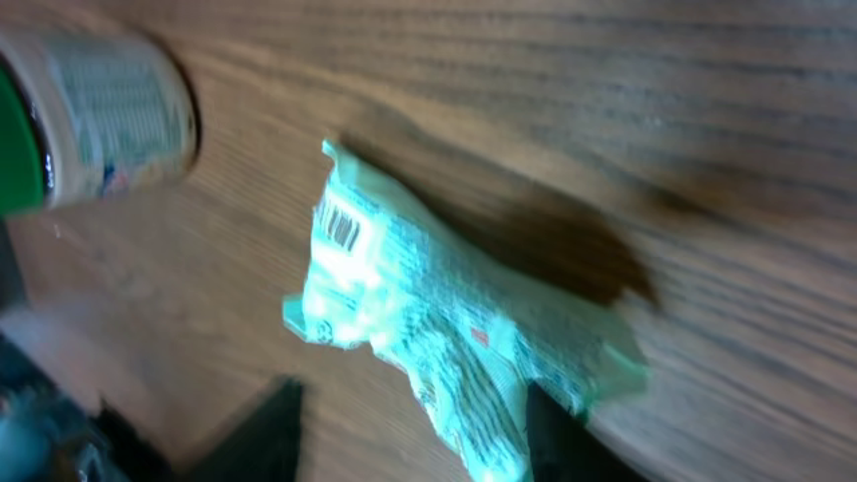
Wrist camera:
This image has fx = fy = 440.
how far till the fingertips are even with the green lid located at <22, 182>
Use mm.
The green lid located at <22, 182> is 72 mm ahead.

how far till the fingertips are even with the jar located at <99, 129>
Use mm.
The jar located at <99, 129> is 93 mm ahead.

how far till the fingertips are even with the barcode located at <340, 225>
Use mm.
The barcode located at <340, 225> is 51 mm ahead.

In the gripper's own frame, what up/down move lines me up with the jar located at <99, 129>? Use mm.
The up/down offset of the jar located at <99, 129> from the tool axis, in the tool frame, is 41 mm up.

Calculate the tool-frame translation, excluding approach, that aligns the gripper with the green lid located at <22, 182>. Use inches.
The in-plane displacement from the gripper axis to the green lid located at <22, 182> amounts to 5.6 in left and 1.0 in up.

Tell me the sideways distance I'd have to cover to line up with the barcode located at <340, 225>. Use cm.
It comes to 2.6 cm left.

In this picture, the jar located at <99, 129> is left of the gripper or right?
Should be left.

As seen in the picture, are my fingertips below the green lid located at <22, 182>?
Yes.

